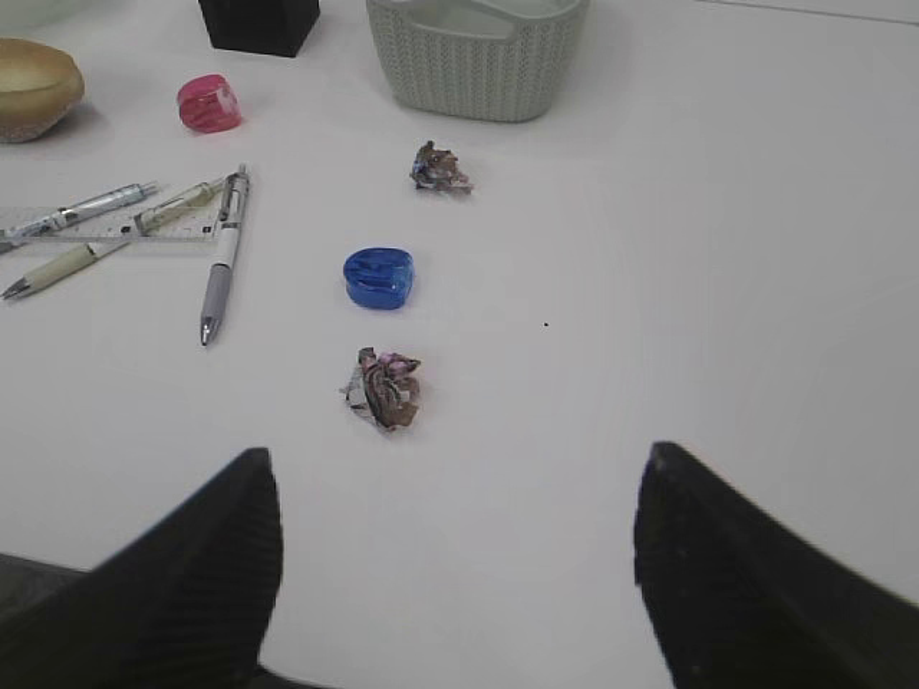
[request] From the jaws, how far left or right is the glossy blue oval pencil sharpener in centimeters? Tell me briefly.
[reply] I'd say 4.1 centimetres left.
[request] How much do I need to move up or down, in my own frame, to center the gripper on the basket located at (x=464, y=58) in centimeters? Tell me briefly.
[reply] Moving 3.5 centimetres up aligns it.
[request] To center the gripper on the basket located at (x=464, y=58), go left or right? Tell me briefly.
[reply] I'd say right.
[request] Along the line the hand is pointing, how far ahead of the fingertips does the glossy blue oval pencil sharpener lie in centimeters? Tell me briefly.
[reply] Something like 29.4 centimetres.
